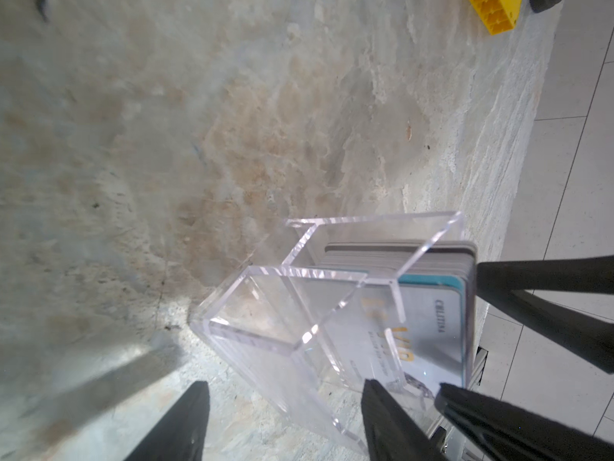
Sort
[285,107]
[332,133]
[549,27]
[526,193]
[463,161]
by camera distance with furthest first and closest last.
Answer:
[526,193], [549,27], [463,161], [332,133], [285,107]

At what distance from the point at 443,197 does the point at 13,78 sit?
0.27m

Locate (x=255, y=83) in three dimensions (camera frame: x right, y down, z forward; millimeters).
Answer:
(-21, -53, 102)

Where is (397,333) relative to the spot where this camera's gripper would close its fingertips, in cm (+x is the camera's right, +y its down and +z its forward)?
(4.5, -1.7, 1.5)

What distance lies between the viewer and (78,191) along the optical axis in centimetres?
6.9

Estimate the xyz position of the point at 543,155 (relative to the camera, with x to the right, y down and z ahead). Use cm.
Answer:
(39.6, -11.6, 47.8)

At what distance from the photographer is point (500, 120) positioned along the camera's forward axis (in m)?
0.32

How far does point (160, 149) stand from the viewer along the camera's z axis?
8.2 centimetres

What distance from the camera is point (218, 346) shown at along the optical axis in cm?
10.9

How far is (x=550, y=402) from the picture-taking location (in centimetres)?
52.7

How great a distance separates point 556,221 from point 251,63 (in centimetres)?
59.1

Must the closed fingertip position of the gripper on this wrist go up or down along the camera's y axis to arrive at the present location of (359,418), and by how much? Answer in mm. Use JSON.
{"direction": "down", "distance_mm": 97}

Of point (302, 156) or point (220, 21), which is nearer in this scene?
point (220, 21)

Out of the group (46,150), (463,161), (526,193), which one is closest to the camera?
(46,150)

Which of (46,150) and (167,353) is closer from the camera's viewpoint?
(46,150)

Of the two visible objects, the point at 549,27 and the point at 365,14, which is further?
the point at 549,27

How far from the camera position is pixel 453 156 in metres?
0.25

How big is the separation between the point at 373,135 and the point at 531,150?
18.93 inches

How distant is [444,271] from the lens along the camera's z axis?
0.281ft

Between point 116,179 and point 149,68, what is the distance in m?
0.03

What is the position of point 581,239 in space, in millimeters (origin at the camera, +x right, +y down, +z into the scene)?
(451, 15, 466)

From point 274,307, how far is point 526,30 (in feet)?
1.28

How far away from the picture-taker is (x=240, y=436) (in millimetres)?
129

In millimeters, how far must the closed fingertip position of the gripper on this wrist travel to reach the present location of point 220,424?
54

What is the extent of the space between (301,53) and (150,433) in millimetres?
136

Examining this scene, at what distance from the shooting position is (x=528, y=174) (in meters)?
0.49

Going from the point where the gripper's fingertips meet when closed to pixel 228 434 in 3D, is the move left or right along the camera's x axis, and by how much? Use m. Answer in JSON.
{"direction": "left", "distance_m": 0.031}
